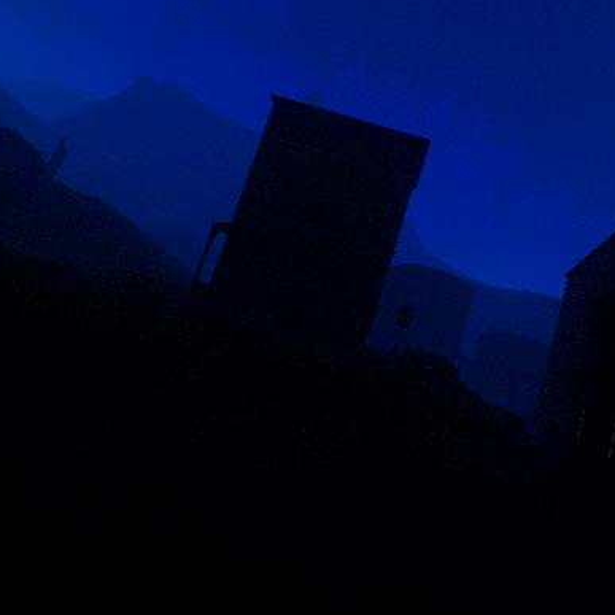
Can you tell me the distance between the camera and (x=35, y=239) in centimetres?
3434

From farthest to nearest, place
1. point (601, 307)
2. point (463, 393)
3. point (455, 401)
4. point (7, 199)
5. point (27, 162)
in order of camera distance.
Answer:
1. point (27, 162)
2. point (7, 199)
3. point (463, 393)
4. point (455, 401)
5. point (601, 307)

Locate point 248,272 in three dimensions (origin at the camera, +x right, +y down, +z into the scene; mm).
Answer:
(-2824, -1739, 25590)

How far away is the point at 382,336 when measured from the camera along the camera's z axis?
5196cm

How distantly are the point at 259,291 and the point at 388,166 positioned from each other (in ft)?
29.5

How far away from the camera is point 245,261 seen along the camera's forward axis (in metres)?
25.7

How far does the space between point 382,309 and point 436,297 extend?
6.91 m

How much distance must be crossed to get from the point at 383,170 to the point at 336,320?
788 cm

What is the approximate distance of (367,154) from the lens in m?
25.2

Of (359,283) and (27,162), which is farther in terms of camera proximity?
(27,162)

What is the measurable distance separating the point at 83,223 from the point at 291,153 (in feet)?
65.1

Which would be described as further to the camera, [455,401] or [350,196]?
[350,196]

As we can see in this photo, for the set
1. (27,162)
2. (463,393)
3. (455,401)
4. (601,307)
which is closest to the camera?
(601,307)

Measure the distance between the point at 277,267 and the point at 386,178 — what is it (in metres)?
7.07

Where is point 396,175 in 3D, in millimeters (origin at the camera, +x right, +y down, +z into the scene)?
(4469, -6644, 24907)

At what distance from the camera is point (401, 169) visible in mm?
24898

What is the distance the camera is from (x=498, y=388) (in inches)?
2094

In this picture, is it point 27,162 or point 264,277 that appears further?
point 27,162

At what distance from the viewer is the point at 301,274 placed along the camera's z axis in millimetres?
25257

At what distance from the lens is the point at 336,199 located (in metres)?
25.2

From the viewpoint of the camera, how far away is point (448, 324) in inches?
2043

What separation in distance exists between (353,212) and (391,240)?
2393 mm

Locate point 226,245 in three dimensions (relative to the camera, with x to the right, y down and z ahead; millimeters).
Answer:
(-3941, -3087, 25787)
